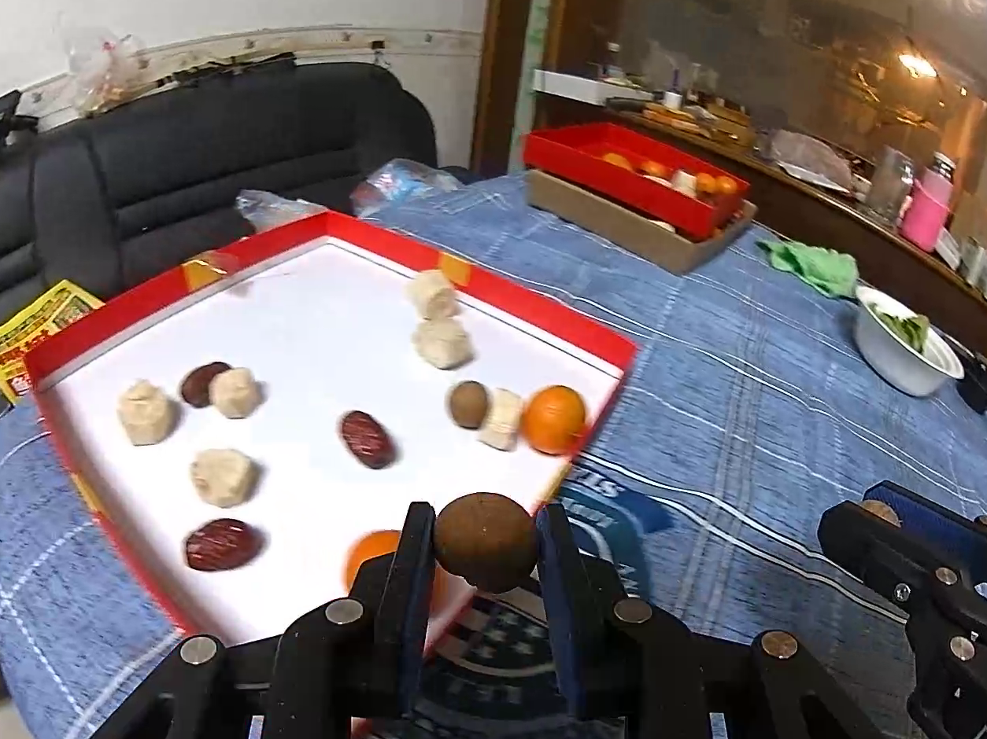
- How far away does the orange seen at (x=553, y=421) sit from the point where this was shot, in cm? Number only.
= 22
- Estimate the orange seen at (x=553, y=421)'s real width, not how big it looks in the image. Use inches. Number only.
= 1
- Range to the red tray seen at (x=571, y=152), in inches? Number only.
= 19
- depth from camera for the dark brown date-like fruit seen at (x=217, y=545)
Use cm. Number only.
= 16
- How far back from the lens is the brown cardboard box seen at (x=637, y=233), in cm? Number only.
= 44
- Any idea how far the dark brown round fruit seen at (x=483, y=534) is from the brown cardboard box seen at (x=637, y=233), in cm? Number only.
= 42
